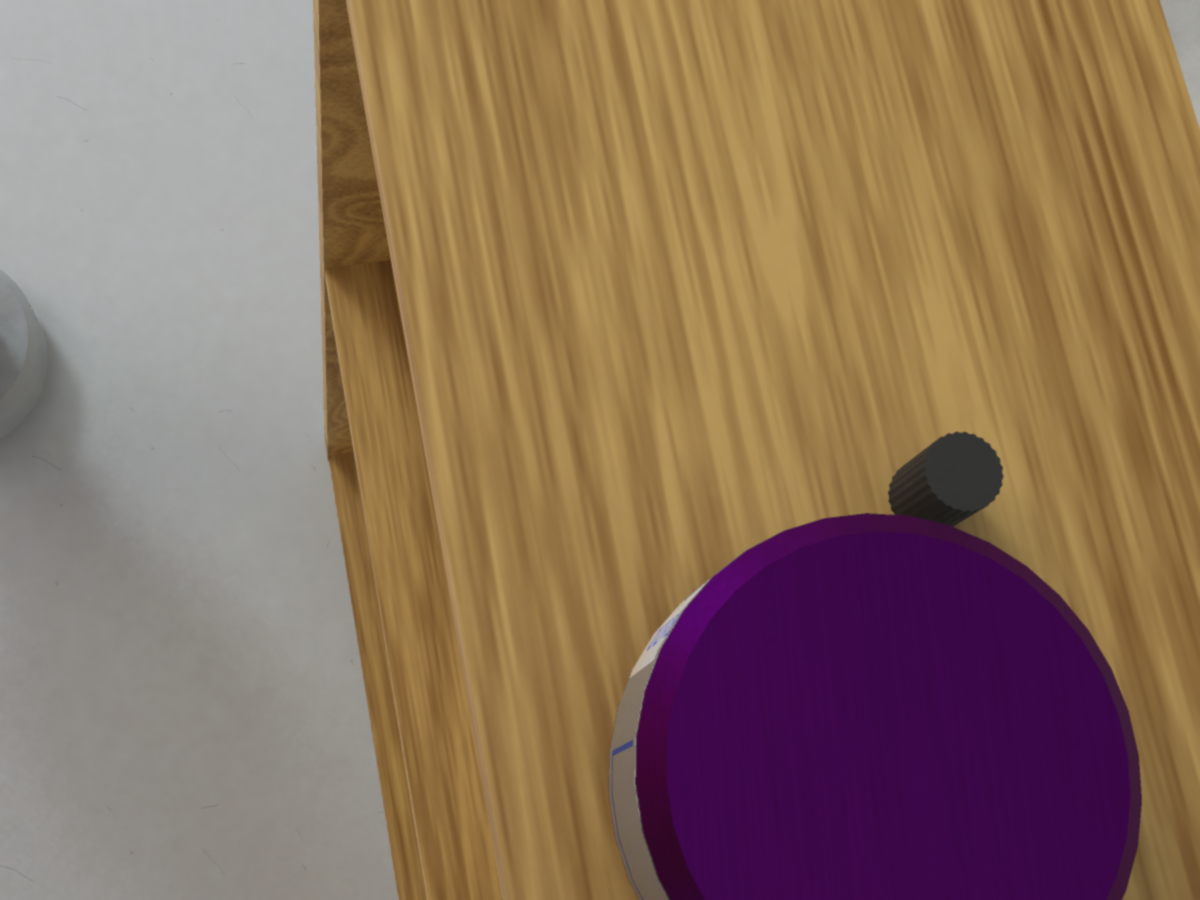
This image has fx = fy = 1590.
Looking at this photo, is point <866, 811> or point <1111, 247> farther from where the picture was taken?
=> Point <1111, 247>.
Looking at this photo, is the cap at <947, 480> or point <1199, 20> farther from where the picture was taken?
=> Point <1199, 20>.
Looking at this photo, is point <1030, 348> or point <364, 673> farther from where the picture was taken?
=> Point <364, 673>.
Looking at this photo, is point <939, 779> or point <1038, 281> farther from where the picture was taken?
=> Point <1038, 281>.
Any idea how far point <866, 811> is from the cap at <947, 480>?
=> 6.5 centimetres.
